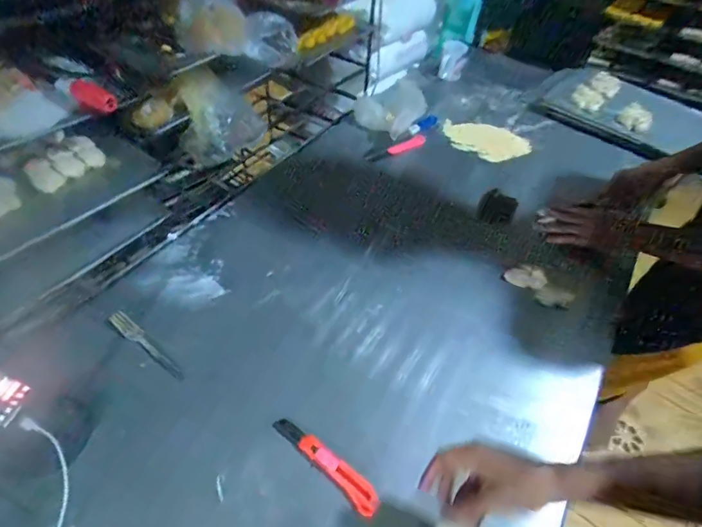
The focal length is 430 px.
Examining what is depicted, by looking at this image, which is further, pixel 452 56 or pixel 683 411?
pixel 683 411

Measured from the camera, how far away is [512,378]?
698mm

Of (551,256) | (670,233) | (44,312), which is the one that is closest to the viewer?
(44,312)

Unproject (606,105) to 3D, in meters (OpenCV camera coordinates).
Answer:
(0.688, -0.427, 1.164)

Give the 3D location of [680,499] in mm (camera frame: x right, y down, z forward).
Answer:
(318, 228, 418)

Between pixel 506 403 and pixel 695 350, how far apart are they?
49.5 centimetres

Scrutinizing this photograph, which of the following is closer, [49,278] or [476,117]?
[49,278]

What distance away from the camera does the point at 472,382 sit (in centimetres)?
71.6

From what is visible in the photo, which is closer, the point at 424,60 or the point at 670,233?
the point at 670,233

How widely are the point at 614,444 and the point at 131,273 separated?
147.1cm

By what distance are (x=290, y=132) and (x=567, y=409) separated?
3.851ft

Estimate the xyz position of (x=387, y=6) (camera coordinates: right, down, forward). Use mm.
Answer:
(121, -845, 1419)

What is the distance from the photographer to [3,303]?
65.0 centimetres

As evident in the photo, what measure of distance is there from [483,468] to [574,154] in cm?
98.0

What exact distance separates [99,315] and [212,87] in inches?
17.44

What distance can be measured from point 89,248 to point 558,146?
1103 millimetres

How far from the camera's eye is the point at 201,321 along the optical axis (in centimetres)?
75.8

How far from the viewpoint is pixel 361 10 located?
1105 millimetres

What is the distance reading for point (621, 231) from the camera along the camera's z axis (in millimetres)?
799

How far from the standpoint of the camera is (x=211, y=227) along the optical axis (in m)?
0.89

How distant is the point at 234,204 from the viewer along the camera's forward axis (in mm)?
935

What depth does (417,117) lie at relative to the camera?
115.3cm

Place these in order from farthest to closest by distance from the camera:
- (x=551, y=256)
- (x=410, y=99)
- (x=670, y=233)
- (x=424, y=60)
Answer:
1. (x=424, y=60)
2. (x=410, y=99)
3. (x=551, y=256)
4. (x=670, y=233)
